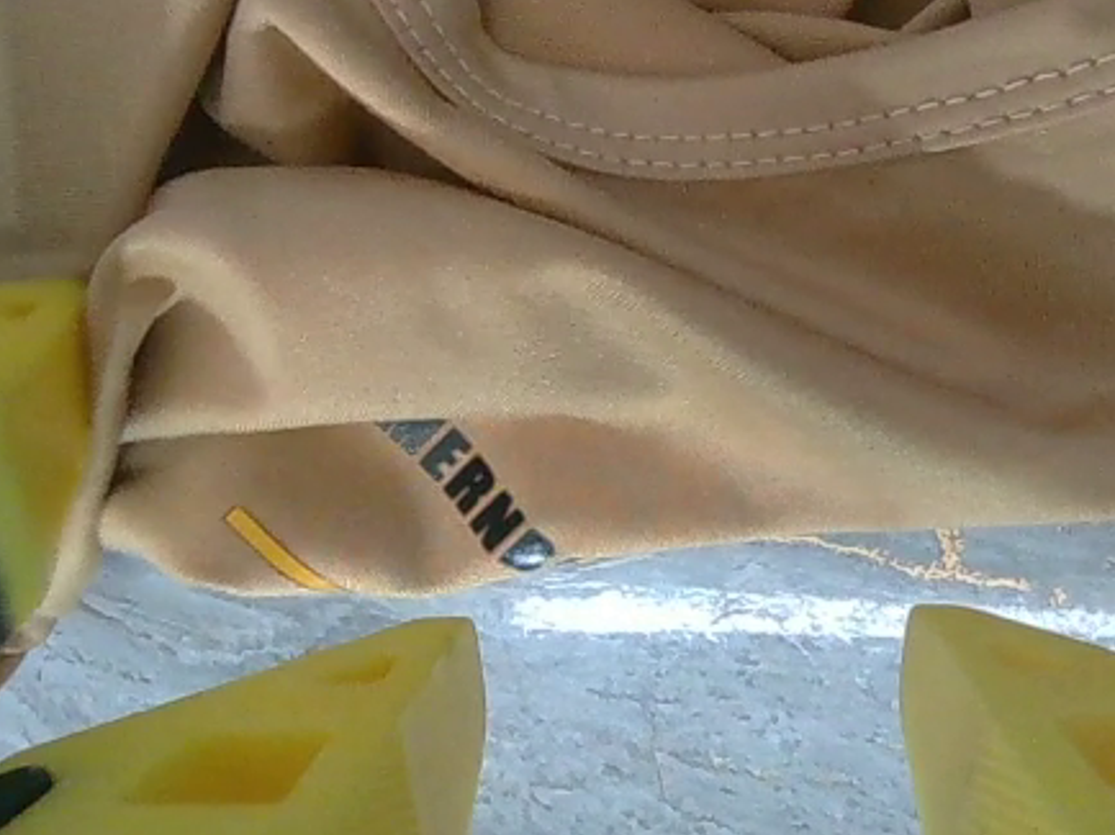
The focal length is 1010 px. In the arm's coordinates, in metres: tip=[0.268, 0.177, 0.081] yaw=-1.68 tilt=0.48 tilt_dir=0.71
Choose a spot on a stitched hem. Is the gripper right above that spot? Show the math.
Stitched hem: pixel (882, 142)
Going straight down, the gripper lands at: (789, 530)
Offset right in the picture ~ 0.013 m
Offset up in the picture ~ 0.048 m
Picture right, in the arm's axes = (cos(yaw), sin(yaw)) = (cos(-1.68), sin(-1.68)) = (-0.109, -0.994)
Picture up, in the arm's axes = (-sin(yaw), cos(yaw)) = (0.994, -0.109)
Move = offset right * picture right + offset up * picture up = 0.013 * (-0.109, -0.994) + 0.048 * (0.994, -0.109) = (0.046, -0.018) m
Target = tip + move = (0.268, 0.177) + (0.046, -0.018) = (0.314, 0.159) m
Distance to move = sqrt(0.046**2 + (-0.018)**2) = 0.049 m
Lined up (within 0.02 m)? 0.049 >= 0.02, so no
